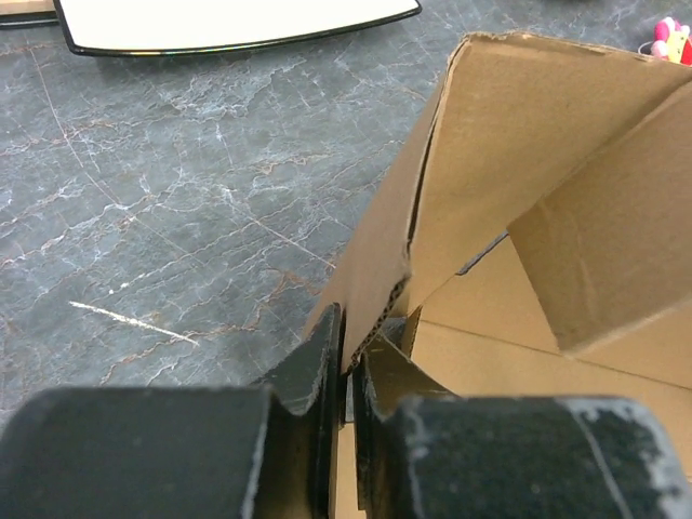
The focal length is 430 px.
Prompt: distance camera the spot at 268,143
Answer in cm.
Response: Around 27.0 cm.

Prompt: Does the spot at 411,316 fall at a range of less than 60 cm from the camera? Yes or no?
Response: yes

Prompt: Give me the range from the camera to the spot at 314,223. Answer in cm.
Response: About 26.2 cm.

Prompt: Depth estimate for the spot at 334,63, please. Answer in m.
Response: I'd estimate 0.301 m.

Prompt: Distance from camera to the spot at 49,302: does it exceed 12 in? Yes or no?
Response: no

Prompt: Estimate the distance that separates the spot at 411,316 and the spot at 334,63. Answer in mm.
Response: I'd say 186 mm.

